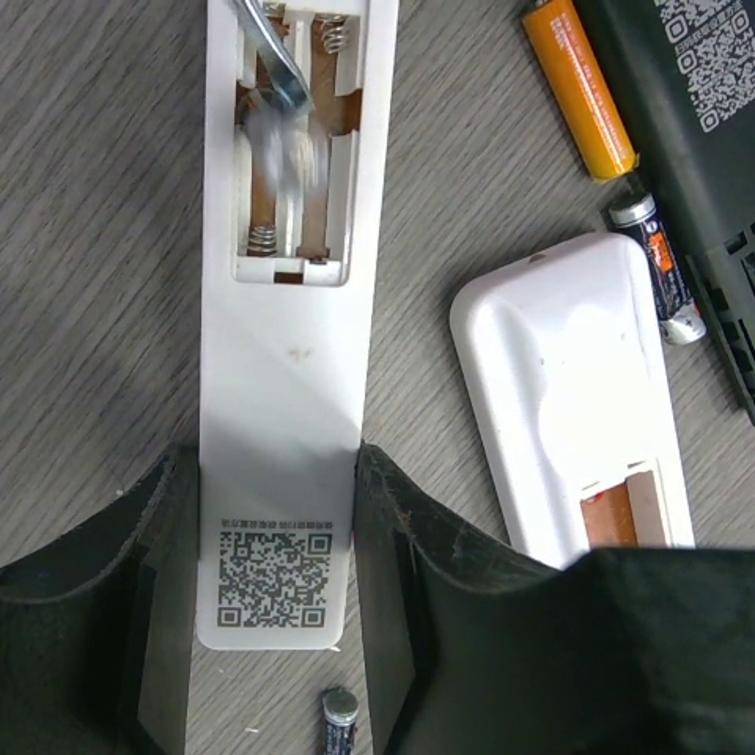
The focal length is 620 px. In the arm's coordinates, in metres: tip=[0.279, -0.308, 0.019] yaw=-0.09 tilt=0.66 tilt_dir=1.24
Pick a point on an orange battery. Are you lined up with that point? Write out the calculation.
Orange battery: pixel (552, 24)
Going straight down, the gripper lands at: (277, 456)
Gap right in the picture ~ 0.062 m
Gap up in the picture ~ 0.097 m
Picture right, in the arm's axes = (cos(yaw), sin(yaw)) = (cos(-0.09), sin(-0.09)) = (0.996, -0.090)
Picture up, in the arm's axes = (-sin(yaw), cos(yaw)) = (0.090, 0.996)
Move = gap right * picture right + gap up * picture up = 0.062 * (0.996, -0.090) + 0.097 * (0.090, 0.996) = (0.070, 0.091) m
New position = tip + move = (0.279, -0.308) + (0.070, 0.091) = (0.349, -0.217) m
Distance to move = sqrt(0.070**2 + 0.091**2) = 0.115 m
Lined up (within 0.02 m)? 0.115 >= 0.02, so no
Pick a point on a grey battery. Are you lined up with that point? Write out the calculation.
Grey battery: pixel (633, 213)
Going straight down, the gripper lands at: (277, 456)
Gap right in the picture ~ 0.087 m
Gap up in the picture ~ 0.057 m
Picture right, in the arm's axes = (cos(yaw), sin(yaw)) = (cos(-0.09), sin(-0.09)) = (0.996, -0.090)
Picture up, in the arm's axes = (-sin(yaw), cos(yaw)) = (0.090, 0.996)
Move = gap right * picture right + gap up * picture up = 0.087 * (0.996, -0.090) + 0.057 * (0.090, 0.996) = (0.092, 0.049) m
New position = tip + move = (0.279, -0.308) + (0.092, 0.049) = (0.371, -0.259) m
Distance to move = sqrt(0.092**2 + 0.049**2) = 0.104 m
Lined up (within 0.02 m)? 0.104 >= 0.02, so no
